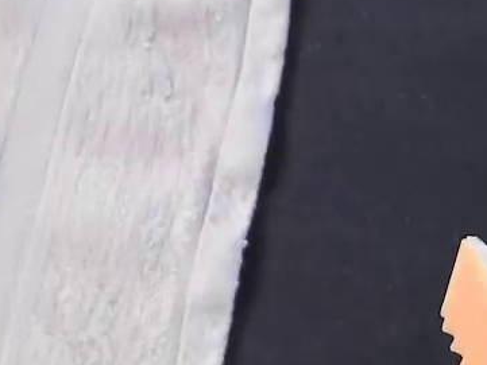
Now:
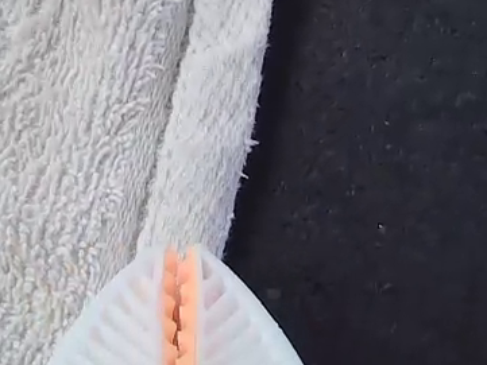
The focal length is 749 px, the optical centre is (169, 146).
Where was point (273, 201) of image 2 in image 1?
[302, 19]
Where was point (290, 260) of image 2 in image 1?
[314, 42]
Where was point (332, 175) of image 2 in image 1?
[328, 7]
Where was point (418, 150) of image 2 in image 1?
out of view
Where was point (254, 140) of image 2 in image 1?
out of view
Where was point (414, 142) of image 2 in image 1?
out of view
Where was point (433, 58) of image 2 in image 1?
out of view
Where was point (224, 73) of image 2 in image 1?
out of view
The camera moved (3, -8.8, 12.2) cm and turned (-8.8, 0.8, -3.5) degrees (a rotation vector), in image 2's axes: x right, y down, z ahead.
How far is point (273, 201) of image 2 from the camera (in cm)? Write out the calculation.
Match in image 1: (302, 19)
Lens distortion: small
With the camera's turn undone = (302, 19) rotated by (8.8, -0.8, 3.5) degrees = (307, -94)
Shift in y = -94 − 201 = -295 px
Pixels from centre = -94 − 146 = -240 px
Depth = (focal length × move down − pixels from centre × move ahead) ÷ shift = (749 × (-8.8) − (-240) × 12.2) ÷ (-295) = (-6591.2 − (-2928)) ÷ (-295) = -3663.2 ÷ (-295) = 12.4 cm
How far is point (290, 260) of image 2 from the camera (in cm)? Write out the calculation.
Match in image 1: (314, 42)
Lens distortion: small
With the camera's turn undone = (314, 42) rotated by (8.8, -0.8, 3.5) degrees = (318, -69)
Shift in y = -69 − 260 = -329 px
Pixels from centre = -69 − 146 = -215 px
Depth = (focal length × move down − pixels from centre × move ahead) ÷ shift = (749 × (-8.8) − (-215) × 12.2) ÷ (-329) = (-6591.2 − (-2623)) ÷ (-329) = -3968.2 ÷ (-329) = 12.1 cm
